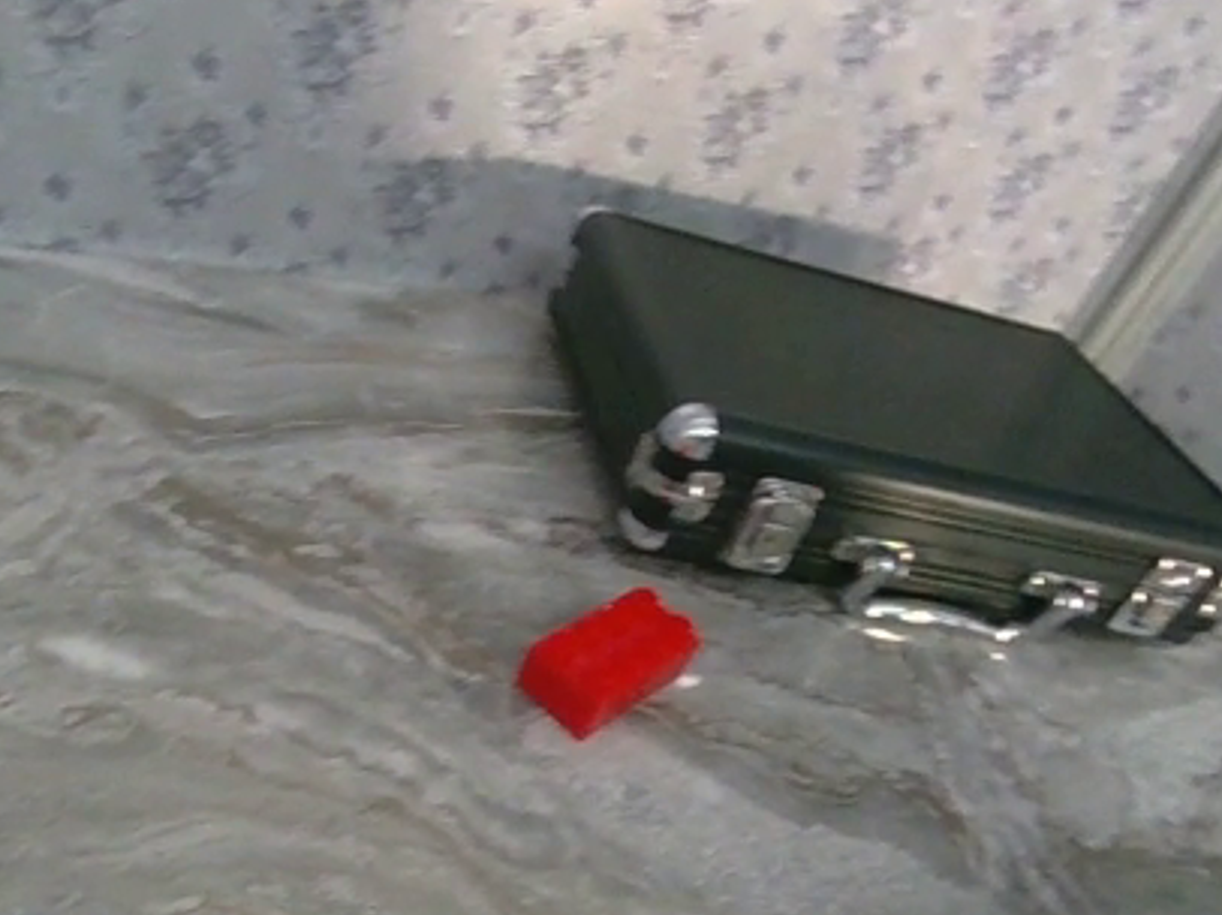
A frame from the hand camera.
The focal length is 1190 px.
In an upside-down mirrored copy of this picture, flipped only top to bottom, which half holds the part of the black case at (796, 419): right or left? right
Sweeping your gaze down the frame from its upper edge, which would you notice first, the metal tag at (784, 507) or the red block at (615, 657)? the metal tag
